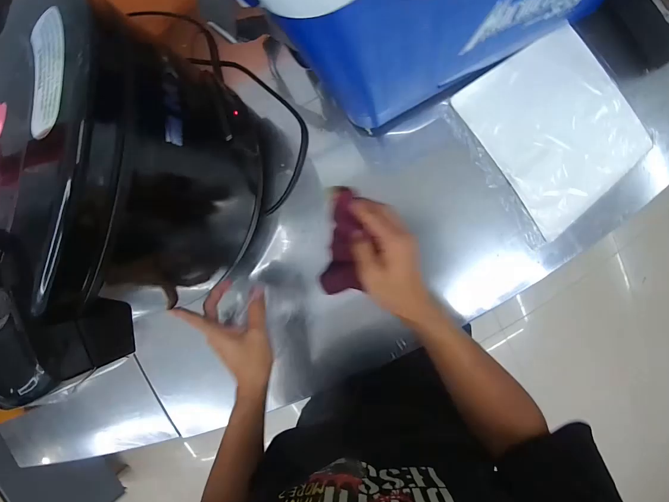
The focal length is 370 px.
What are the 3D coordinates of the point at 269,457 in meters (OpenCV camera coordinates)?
(-0.104, 0.332, 0.512)

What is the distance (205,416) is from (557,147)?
2.484 feet

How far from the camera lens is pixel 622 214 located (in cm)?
42.9

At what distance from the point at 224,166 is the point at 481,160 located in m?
0.364

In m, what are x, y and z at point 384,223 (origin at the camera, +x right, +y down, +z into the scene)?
(0.055, -0.029, 0.396)

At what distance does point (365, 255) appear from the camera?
1.281 feet

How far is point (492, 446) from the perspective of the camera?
13.69 inches

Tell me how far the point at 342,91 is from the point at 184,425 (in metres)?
0.680

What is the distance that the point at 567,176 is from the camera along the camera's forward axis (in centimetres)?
44.1

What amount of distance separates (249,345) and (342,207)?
0.192 meters

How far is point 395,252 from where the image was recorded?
387mm

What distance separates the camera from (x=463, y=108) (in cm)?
45.2

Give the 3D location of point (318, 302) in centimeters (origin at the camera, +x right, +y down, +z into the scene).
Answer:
(-2.6, 7.9, 56.5)

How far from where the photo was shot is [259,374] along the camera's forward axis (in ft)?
1.341

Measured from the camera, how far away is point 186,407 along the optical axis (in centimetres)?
64.0

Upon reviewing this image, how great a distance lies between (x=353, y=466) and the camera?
273 mm
